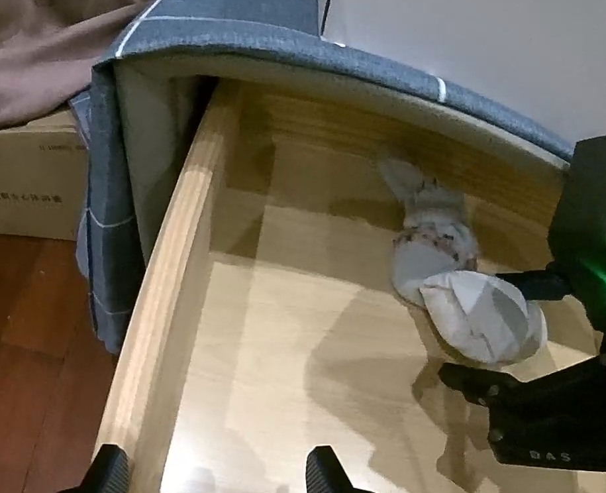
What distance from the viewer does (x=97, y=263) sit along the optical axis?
26.4cm

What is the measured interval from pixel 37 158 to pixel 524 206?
54.4cm

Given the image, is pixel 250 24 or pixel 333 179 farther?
pixel 333 179

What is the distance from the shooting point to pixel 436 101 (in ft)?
0.514

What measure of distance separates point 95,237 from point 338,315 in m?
0.163

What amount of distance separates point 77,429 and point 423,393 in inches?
16.99

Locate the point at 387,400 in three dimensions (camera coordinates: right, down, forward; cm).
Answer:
(5.2, 8.6, 22.3)

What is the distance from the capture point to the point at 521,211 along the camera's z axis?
34.8 centimetres

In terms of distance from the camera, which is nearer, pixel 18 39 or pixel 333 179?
pixel 333 179

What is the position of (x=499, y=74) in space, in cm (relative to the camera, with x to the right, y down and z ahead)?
(9.2, -8.2, 16.0)

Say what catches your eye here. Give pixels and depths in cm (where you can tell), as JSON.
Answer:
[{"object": "drawer", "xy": [195, 257]}, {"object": "cardboard box", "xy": [23, 184], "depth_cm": 46.7}]

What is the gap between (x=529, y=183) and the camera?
32.1 centimetres

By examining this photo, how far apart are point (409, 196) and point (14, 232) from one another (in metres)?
0.612

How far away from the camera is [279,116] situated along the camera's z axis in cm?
30.1

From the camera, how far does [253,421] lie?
0.197 m

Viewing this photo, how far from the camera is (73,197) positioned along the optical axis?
0.498m

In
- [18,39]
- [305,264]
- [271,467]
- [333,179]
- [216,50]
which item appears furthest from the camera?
[18,39]

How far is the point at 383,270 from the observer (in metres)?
0.276
